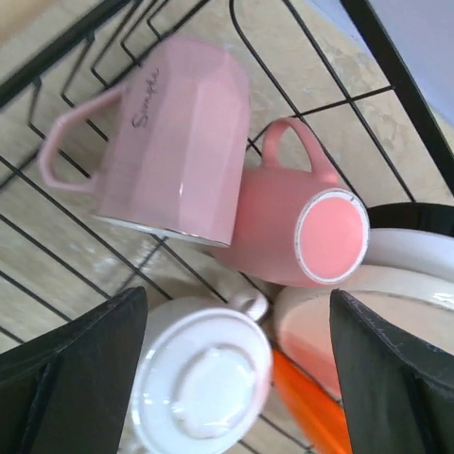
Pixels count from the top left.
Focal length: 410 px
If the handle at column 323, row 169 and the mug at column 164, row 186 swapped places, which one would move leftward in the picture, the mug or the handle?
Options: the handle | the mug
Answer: the handle
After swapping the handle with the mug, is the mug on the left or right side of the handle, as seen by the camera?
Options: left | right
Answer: right
